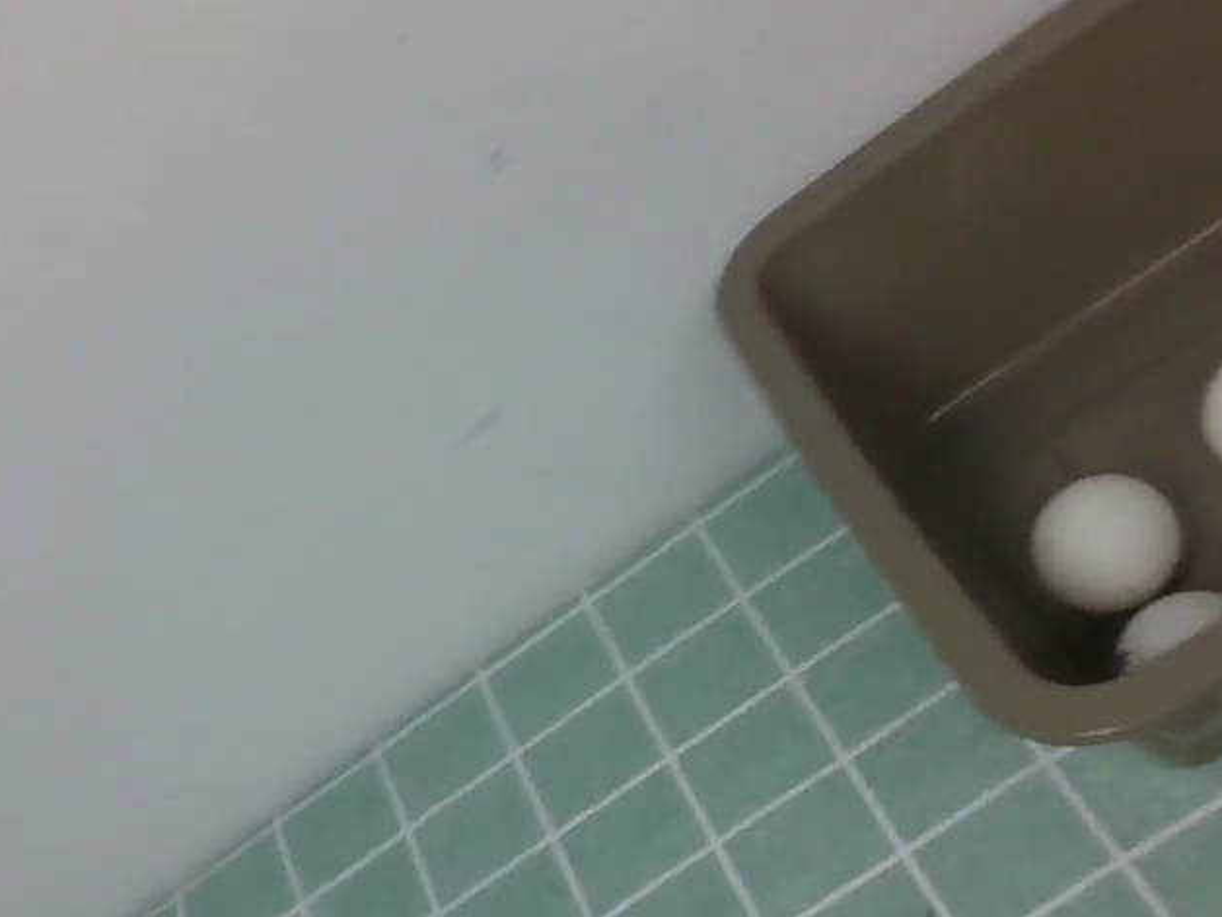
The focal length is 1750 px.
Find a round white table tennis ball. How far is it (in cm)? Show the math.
Pixel: (1104, 534)
Opposite edges: (1042, 575), (1172, 510)
Size in pixels = sqrt((1172 - 1042)**2 + (575 - 510)**2) = 145 px
Actual size ~ 4.0 cm
Distance = focal length * actual size / size in pixels = 1750 * 4.0 / 145 = 48.3 cm
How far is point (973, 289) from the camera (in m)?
0.56
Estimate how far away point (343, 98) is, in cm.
47.9
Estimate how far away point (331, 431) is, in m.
0.55
